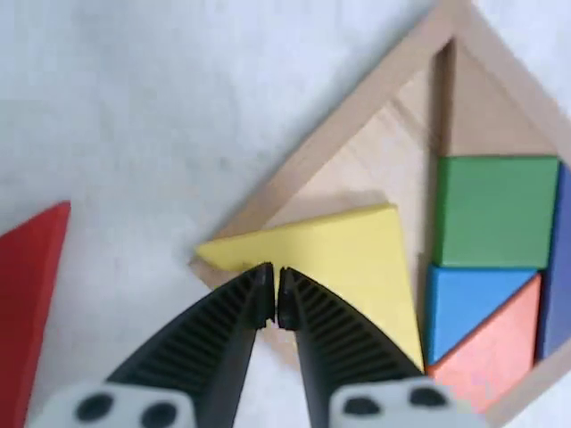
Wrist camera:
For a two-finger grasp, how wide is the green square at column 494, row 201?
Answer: ~0.038m.
